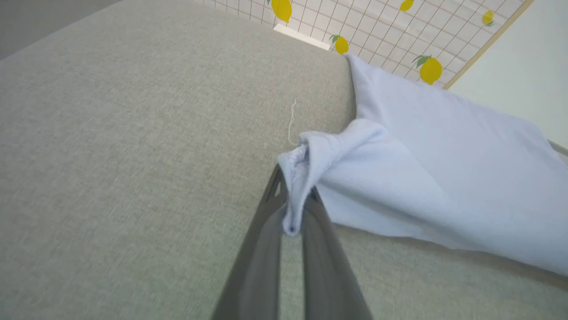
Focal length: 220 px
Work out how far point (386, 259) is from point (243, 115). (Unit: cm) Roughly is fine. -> 18
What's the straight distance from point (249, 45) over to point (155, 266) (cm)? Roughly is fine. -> 27
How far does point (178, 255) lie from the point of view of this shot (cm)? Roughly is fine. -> 15
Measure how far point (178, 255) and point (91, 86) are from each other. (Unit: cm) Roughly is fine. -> 19
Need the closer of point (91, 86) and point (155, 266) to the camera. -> point (155, 266)
